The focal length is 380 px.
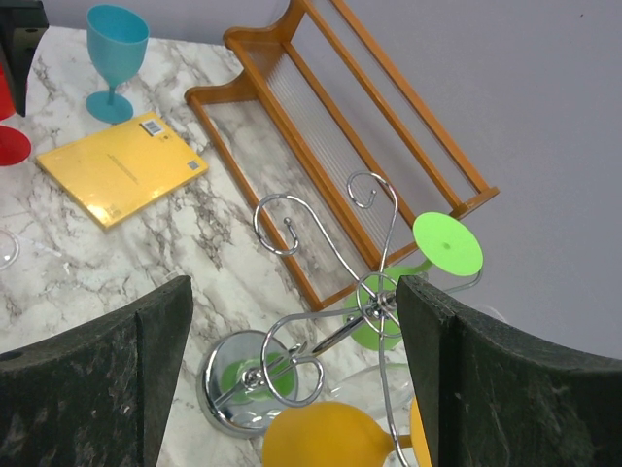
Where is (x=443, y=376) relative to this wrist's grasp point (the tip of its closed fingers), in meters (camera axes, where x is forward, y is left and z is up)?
(-0.049, -0.041, -0.019)

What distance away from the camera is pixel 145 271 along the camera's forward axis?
55.7 cm

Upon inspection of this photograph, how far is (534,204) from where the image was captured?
1.909 feet

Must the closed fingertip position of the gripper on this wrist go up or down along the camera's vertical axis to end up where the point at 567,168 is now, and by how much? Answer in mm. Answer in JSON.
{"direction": "up", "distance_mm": 113}

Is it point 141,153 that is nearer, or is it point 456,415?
point 456,415

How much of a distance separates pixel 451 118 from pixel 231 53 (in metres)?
0.56

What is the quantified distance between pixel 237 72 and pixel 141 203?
1.489ft

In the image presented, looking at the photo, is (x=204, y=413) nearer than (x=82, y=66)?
Yes

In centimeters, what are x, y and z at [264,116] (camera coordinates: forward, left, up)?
(85.5, 10.7, 26.6)

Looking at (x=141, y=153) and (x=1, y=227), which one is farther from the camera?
(x=141, y=153)

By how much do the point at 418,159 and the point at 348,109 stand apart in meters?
0.28

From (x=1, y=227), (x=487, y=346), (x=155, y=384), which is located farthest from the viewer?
(x=1, y=227)

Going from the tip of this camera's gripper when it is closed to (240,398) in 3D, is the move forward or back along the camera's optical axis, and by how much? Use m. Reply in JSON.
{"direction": "forward", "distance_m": 0.363}

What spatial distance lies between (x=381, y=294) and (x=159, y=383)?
0.22 meters

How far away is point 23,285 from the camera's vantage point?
47.5cm

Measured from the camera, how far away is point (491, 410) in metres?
0.07

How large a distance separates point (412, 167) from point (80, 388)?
663mm

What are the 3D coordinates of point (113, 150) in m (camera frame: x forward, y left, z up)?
(0.613, 0.322, 0.137)

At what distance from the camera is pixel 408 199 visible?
69.2cm

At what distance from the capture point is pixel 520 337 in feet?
0.28

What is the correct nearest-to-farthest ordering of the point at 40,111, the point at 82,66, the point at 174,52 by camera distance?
the point at 40,111
the point at 82,66
the point at 174,52

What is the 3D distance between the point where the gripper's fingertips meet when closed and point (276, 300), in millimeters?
498

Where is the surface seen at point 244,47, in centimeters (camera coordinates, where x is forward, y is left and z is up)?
(69.4, 12.5, 34.3)

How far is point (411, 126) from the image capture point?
593 millimetres

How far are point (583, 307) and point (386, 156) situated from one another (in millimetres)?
395

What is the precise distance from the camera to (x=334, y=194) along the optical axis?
0.60 m

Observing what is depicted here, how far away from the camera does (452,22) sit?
623 millimetres
